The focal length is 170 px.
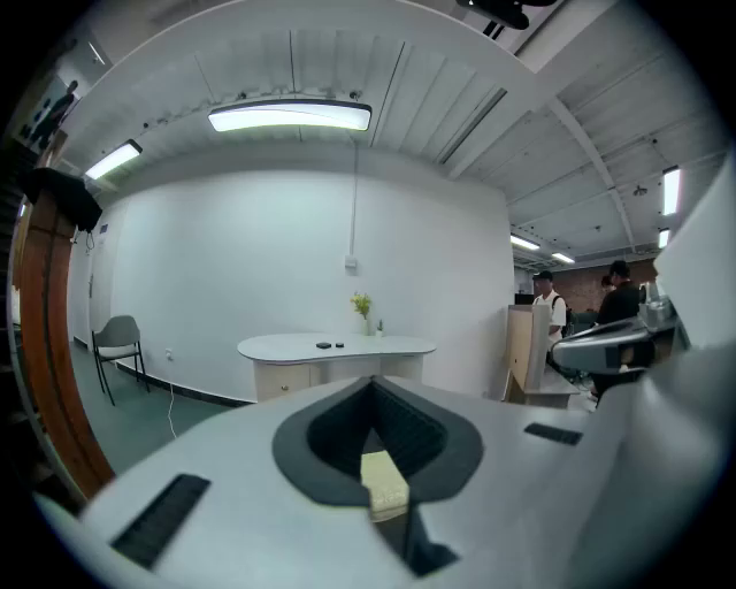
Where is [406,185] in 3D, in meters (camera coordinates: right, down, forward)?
(0.342, -1.015, 1.434)

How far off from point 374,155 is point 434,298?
4.760 feet

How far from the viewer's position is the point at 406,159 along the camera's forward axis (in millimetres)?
1444

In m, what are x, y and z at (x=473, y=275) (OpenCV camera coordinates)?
(1.006, -0.190, 1.533)

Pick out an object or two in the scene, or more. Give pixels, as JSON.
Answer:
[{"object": "stool", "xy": [383, 482]}, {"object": "dressing table", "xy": [335, 350]}, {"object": "grey chair", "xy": [116, 344]}]

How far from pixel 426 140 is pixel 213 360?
2726mm

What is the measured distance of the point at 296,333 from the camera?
124.9 centimetres

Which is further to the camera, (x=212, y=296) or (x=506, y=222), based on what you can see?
(x=506, y=222)

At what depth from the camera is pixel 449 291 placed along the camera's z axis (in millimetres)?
1478

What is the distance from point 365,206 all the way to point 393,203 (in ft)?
0.858

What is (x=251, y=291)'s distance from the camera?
1.193m

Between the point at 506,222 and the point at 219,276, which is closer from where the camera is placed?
the point at 219,276

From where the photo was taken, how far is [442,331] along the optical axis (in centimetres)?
145.9

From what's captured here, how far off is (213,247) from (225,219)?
0.873 ft

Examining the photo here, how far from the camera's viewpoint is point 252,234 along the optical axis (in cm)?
119.8

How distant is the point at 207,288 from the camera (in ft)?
3.678

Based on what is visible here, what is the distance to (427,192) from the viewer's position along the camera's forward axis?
1469 mm
